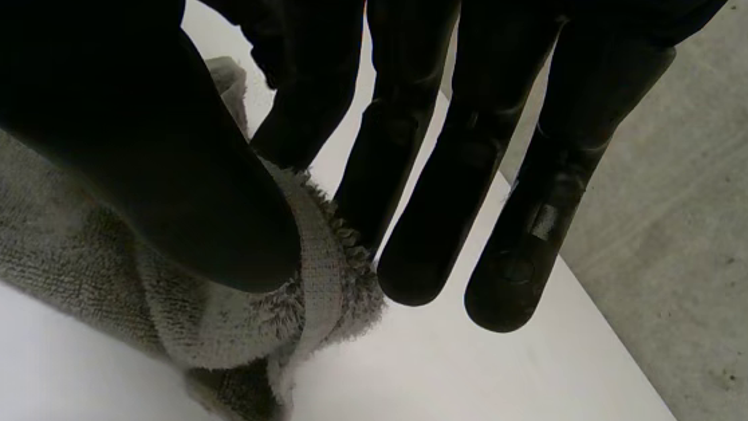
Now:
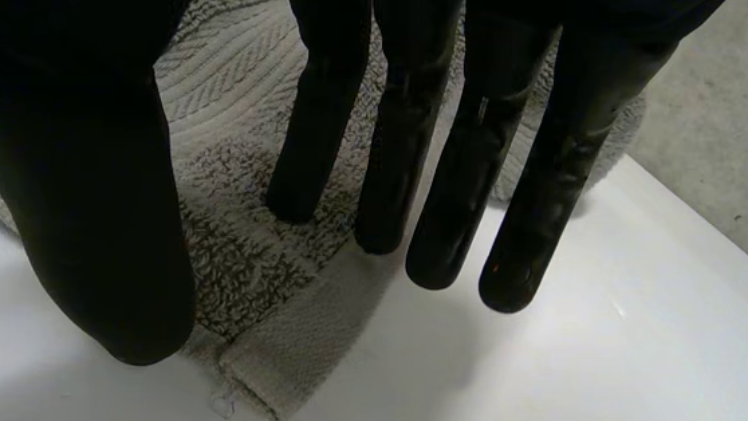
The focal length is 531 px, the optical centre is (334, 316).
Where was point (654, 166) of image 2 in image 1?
out of view
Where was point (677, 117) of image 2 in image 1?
out of view
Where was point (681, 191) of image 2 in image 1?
out of view
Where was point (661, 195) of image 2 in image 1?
out of view
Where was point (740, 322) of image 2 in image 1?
out of view
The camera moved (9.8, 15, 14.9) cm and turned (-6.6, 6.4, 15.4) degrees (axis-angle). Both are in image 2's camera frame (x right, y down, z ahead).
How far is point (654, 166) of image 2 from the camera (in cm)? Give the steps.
Match in image 1: out of view, so can't triangulate
Depth ≈ 51.8 cm
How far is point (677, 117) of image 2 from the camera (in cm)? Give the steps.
Match in image 1: out of view, so can't triangulate
Depth ≈ 49.5 cm
